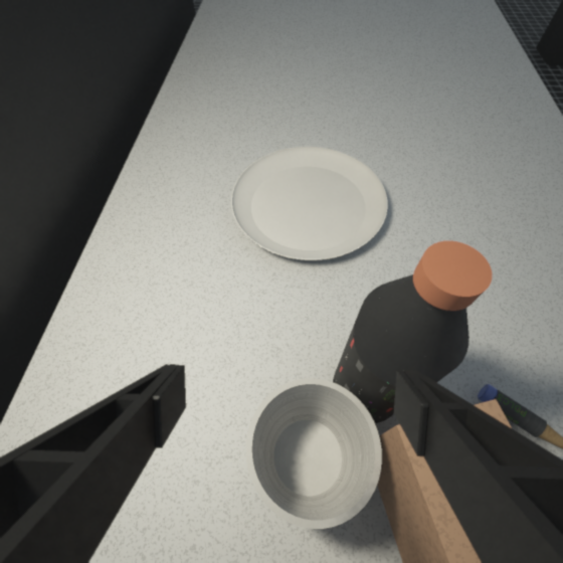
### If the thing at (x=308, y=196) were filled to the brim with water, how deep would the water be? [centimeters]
Around 1.5 centimeters

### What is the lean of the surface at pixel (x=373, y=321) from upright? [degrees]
Around 25°

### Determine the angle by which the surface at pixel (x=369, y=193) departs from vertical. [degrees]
Around 65°

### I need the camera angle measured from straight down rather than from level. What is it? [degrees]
Around 32°

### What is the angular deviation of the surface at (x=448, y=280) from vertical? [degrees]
Around 90°

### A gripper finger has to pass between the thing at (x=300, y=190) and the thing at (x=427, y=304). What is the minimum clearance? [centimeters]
Around 10.9 centimeters

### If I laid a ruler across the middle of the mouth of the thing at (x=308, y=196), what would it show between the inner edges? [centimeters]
Around 19.5 centimeters

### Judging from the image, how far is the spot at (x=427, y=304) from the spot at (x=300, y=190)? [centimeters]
Around 33.2 centimeters

